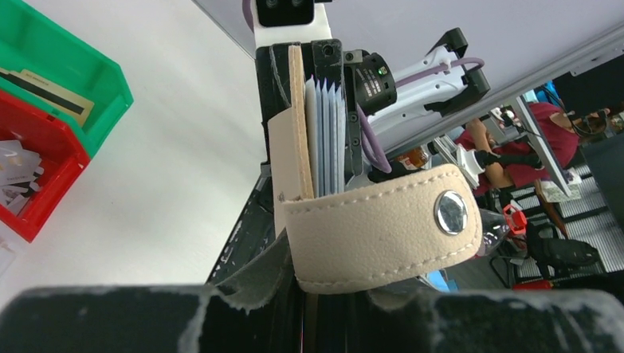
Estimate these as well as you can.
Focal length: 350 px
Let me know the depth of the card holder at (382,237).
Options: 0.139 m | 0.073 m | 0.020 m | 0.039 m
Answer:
0.073 m
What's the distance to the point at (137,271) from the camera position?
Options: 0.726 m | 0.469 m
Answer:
0.469 m
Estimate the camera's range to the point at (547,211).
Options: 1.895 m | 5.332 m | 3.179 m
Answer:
3.179 m
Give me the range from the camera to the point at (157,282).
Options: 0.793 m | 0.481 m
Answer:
0.481 m
